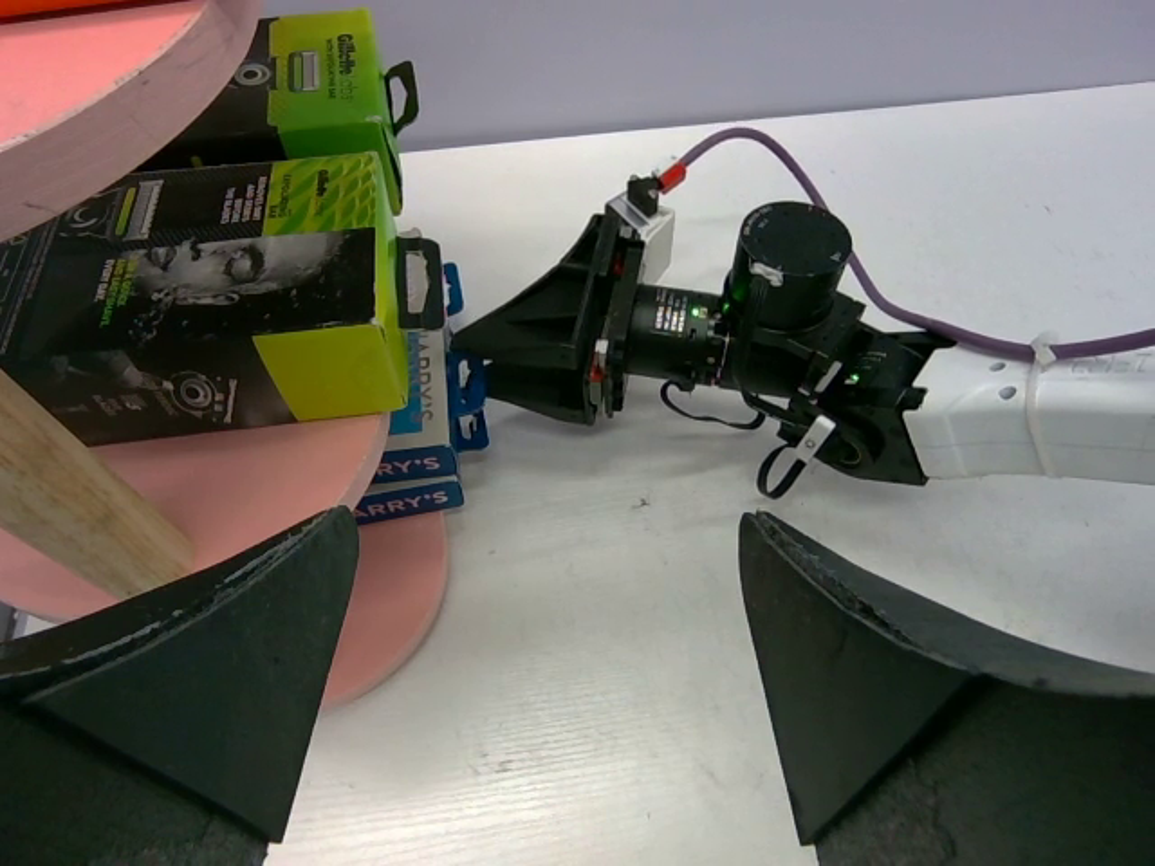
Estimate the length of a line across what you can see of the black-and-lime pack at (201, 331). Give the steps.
Physical size ≈ 10.8 cm
Endpoints: (183, 170), (212, 428)
Apparent size = √((212 − 183)² + (428 − 170)²) = 260 px
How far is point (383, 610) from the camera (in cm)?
42.1
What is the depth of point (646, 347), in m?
0.420
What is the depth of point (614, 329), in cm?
40.2
